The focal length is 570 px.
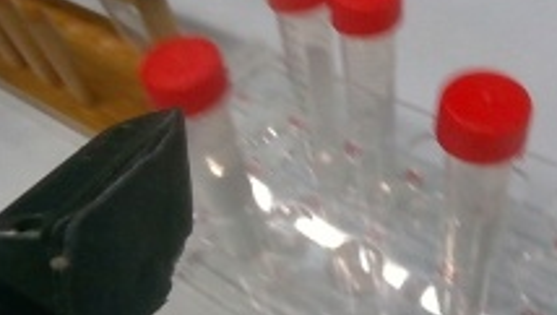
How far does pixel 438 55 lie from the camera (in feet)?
1.016

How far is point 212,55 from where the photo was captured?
14.3 cm

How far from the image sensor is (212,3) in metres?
0.377

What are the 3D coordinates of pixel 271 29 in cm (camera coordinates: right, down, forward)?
(-0.3, -7.9, 35.0)

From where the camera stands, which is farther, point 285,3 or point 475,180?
point 285,3

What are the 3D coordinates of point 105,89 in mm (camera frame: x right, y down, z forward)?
(-89, -37, 315)

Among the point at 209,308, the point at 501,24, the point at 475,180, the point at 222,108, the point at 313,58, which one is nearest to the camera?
the point at 475,180

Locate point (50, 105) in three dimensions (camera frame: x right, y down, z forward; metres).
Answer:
(-0.116, -0.028, 0.315)

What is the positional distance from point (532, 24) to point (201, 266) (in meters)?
0.227

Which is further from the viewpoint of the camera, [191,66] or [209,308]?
[209,308]

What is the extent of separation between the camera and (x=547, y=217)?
0.160 meters

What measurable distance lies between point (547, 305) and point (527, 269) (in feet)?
0.037

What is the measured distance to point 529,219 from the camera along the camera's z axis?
0.161m

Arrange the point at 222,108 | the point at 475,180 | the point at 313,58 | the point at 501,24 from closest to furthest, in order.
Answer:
the point at 475,180 → the point at 222,108 → the point at 313,58 → the point at 501,24

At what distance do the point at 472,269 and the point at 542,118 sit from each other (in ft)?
0.482

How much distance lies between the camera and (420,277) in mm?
157

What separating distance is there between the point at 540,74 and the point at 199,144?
21.3 centimetres

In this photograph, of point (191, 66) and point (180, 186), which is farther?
point (191, 66)

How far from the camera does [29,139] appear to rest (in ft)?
1.067

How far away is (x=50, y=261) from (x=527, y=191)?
14.3cm

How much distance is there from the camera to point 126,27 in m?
0.305

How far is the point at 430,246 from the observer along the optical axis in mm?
163

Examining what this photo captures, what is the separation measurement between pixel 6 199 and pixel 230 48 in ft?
0.457
